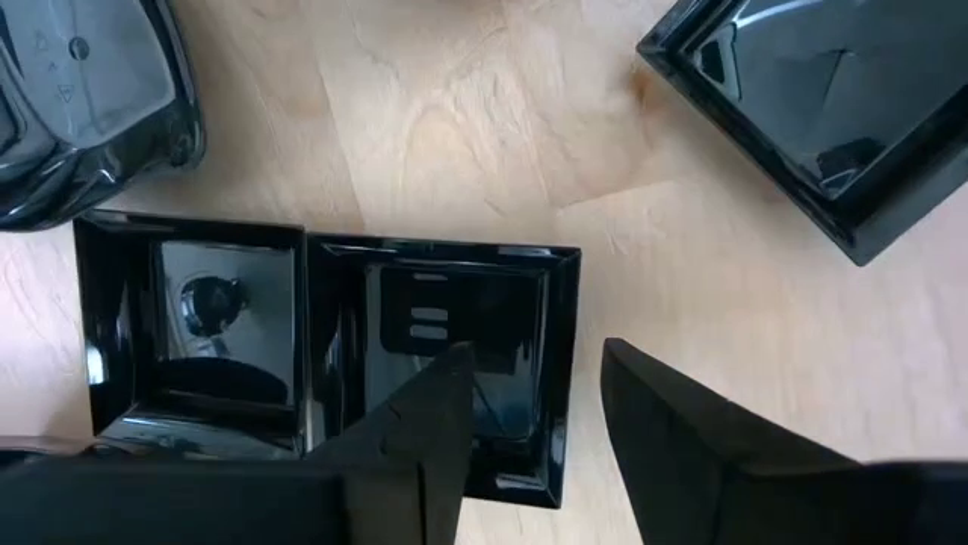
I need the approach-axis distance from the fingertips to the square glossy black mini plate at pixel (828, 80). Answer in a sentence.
Projected onto the approach axis, the distance from the fingertips to the square glossy black mini plate at pixel (828, 80) comes to 0.5 inches.

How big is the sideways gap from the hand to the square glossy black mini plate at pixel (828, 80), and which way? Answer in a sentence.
The side offset from the fingertips to the square glossy black mini plate at pixel (828, 80) works out to 2.3 inches to the right.

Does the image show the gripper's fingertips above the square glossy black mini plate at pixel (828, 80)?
No.

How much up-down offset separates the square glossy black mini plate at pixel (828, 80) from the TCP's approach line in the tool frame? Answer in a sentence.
The gripper's vertical error to the square glossy black mini plate at pixel (828, 80), expressed in its own frame, is 2.3 inches up.

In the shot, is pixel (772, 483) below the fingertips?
Yes.

